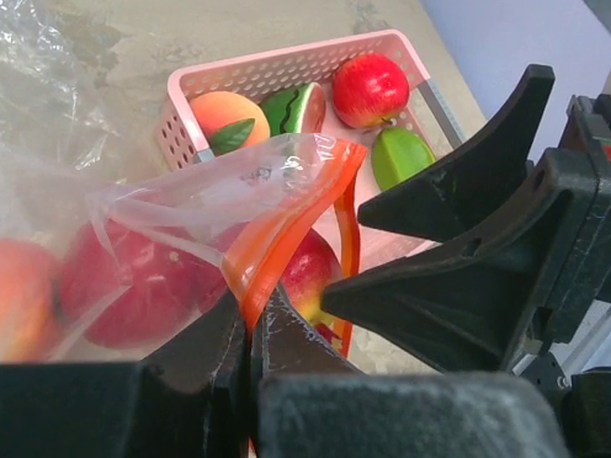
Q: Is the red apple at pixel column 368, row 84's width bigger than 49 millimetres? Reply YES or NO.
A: YES.
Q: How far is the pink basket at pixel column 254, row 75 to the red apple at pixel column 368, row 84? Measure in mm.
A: About 131 millimetres.
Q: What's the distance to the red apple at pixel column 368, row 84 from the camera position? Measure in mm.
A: About 482 millimetres.
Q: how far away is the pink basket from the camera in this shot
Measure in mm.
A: About 414 millimetres.
